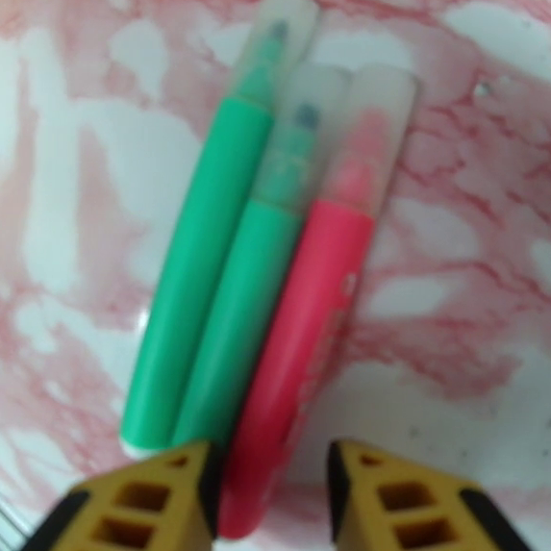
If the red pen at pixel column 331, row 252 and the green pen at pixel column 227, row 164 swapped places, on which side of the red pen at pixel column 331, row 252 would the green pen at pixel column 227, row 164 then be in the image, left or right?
right
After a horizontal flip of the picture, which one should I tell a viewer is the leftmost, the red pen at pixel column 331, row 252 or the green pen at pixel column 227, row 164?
the red pen
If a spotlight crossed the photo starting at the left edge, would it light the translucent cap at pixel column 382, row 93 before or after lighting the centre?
after
